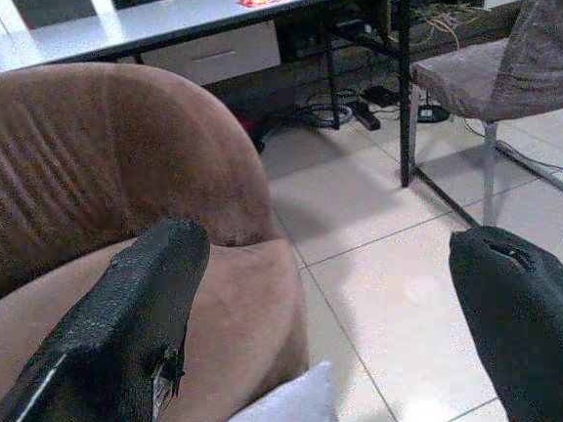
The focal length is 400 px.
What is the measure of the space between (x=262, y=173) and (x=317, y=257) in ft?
1.832

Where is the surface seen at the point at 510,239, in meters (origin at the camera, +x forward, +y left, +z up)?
(0.080, -0.048, -0.006)

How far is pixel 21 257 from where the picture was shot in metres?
0.786

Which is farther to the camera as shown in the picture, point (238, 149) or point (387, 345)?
point (387, 345)

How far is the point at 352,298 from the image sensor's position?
3.498 ft

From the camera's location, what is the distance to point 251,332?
2.001ft

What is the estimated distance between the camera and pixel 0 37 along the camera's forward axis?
1326 mm

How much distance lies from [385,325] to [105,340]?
998mm

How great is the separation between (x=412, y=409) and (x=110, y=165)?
79.0 cm

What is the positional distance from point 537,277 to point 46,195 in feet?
2.850

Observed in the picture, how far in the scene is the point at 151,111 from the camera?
2.422 feet

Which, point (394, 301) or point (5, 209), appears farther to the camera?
point (394, 301)

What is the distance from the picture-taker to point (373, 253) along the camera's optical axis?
3.862ft

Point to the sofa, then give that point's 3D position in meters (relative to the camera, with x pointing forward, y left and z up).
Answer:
[117, 164], at (0.791, 0.321, 0.091)

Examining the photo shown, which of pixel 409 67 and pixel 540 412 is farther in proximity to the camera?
pixel 409 67

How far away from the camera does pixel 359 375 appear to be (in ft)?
2.930

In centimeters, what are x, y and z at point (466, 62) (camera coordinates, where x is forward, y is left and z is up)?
(115.5, -54.9, 44.2)

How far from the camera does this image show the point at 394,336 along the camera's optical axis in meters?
0.951
